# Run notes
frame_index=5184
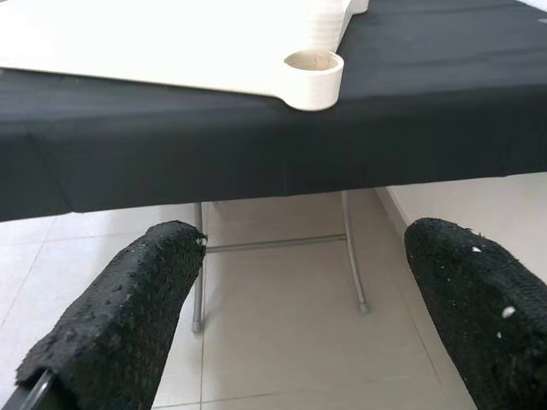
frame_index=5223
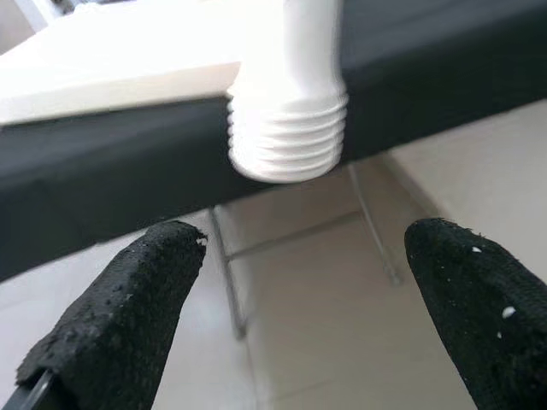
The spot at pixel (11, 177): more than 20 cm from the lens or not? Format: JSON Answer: {"result": true}
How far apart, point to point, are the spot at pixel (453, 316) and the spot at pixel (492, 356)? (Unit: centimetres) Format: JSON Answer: {"result_cm": 1.3}
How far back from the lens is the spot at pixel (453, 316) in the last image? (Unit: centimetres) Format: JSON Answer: {"result_cm": 7.8}
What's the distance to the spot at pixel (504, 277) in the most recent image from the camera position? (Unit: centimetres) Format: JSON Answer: {"result_cm": 6.6}
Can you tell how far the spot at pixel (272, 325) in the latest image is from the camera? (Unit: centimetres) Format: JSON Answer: {"result_cm": 84.0}
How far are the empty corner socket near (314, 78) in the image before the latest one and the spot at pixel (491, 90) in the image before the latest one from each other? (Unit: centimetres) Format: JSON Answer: {"result_cm": 18.3}
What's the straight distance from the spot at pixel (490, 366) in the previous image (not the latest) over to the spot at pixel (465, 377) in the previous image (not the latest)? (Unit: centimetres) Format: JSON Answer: {"result_cm": 1.0}
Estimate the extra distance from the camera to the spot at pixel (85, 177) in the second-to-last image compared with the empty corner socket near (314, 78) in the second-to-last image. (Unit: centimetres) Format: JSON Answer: {"result_cm": 6.4}
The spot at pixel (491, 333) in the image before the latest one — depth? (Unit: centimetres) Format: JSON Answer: {"result_cm": 6.6}
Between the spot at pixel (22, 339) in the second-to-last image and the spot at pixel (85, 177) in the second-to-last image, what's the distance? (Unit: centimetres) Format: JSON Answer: {"result_cm": 71.1}
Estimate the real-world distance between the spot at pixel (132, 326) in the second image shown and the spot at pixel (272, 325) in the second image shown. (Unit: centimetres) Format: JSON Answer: {"result_cm": 82.4}
